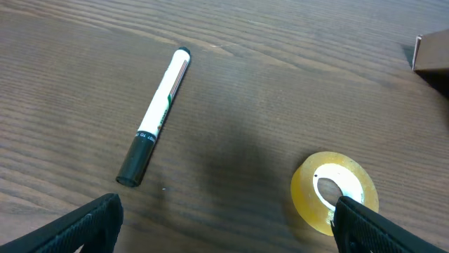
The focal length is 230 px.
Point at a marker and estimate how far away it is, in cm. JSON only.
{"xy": [131, 172], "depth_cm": 15.6}
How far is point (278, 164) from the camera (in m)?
0.181
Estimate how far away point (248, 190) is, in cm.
16.8
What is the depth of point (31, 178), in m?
0.158
